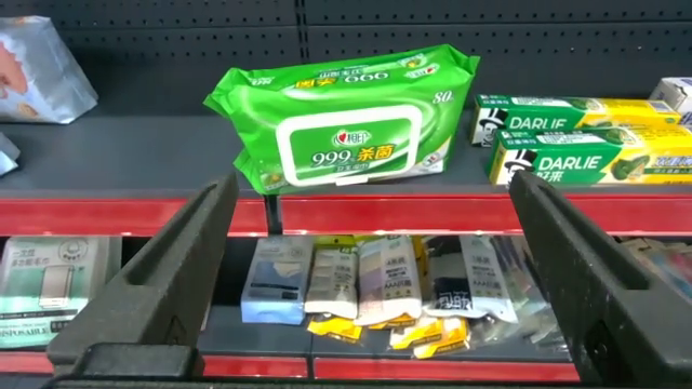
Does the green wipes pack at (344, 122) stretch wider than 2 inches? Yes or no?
Yes.
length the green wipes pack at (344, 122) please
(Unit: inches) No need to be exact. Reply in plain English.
It measures roughly 7 inches.
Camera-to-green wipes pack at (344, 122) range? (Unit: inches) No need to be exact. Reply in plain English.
11 inches, roughly.
